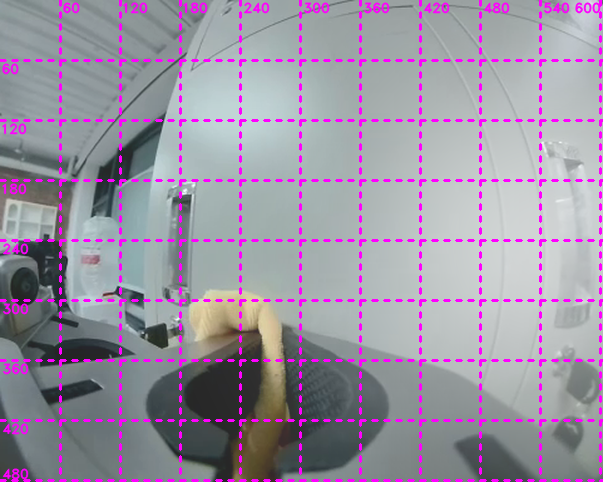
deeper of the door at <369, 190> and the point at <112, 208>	the point at <112, 208>
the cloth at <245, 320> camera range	0.098 m
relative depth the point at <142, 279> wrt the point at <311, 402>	1.386 m
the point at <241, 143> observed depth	0.129 m
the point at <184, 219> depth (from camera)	0.146 m
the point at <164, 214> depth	0.156 m
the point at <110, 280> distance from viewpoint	0.870 m
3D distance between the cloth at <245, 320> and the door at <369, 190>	0.098 m
